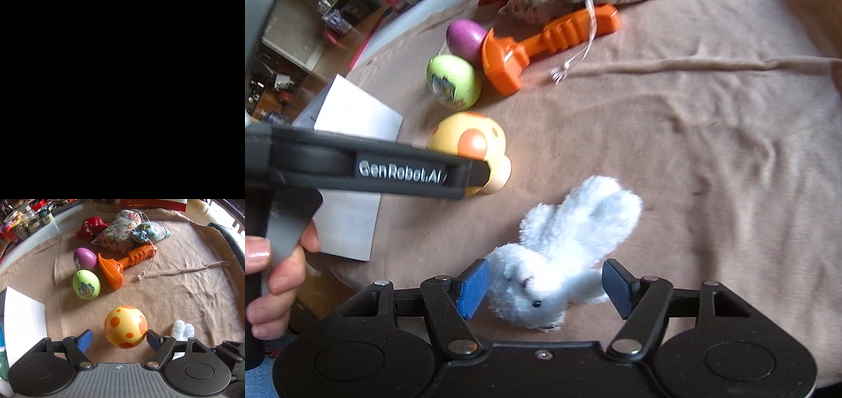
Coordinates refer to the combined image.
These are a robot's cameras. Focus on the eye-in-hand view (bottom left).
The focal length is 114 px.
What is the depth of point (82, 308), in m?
0.223
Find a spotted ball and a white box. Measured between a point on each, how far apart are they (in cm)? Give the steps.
Spotted ball: at (125, 326), depth ~ 13.2 cm
White box: at (24, 326), depth ~ 14.7 cm
Gap across the image ~ 17.5 cm
Depth gap = 14.7 - 13.2 = 1.5 cm
Straight-line distance = sqrt(gap across the image**2 + depth gap**2) = sqrt(17.5**2 + 1.5**2) = 17.6 cm
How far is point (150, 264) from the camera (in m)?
0.240
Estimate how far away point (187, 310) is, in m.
0.205
